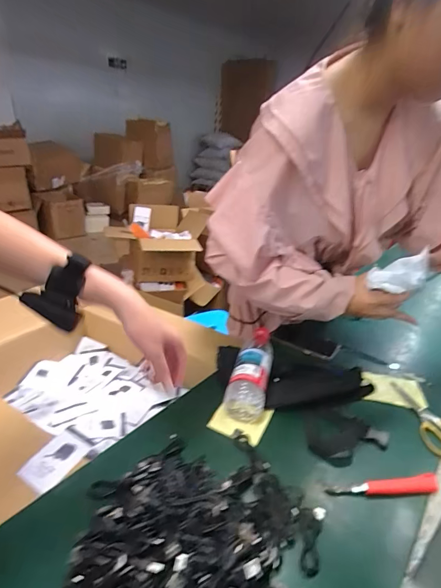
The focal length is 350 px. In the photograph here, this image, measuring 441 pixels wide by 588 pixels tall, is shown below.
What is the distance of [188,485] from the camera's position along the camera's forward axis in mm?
442

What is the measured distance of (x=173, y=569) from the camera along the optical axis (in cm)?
34.6

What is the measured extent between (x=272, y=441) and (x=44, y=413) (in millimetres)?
517

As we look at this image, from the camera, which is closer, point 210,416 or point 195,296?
point 210,416

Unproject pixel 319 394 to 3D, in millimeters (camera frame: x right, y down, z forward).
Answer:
(184, 186, 645)

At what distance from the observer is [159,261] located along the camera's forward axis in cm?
207.4

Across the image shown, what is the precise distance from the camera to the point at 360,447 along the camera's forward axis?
561mm

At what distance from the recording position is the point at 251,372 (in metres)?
0.603

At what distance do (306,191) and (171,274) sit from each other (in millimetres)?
1538

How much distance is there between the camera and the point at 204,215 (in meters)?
2.355

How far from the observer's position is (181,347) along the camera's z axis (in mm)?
439

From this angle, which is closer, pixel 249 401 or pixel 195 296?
pixel 249 401

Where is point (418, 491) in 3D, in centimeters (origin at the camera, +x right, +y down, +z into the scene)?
(27.7, 27.5, 48.5)

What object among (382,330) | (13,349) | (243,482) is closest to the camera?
(243,482)

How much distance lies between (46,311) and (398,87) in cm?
63.0

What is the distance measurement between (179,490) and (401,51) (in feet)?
2.215

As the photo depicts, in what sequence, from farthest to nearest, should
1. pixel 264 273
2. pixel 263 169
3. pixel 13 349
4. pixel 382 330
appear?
pixel 13 349, pixel 382 330, pixel 264 273, pixel 263 169

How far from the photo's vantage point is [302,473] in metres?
0.504

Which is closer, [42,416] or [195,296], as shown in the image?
[42,416]

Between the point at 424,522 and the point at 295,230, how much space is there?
1.564ft

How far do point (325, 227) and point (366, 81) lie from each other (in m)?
0.233

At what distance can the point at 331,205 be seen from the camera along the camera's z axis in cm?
62.5

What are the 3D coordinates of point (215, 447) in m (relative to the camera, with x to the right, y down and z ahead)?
(-0.008, 0.236, 0.535)
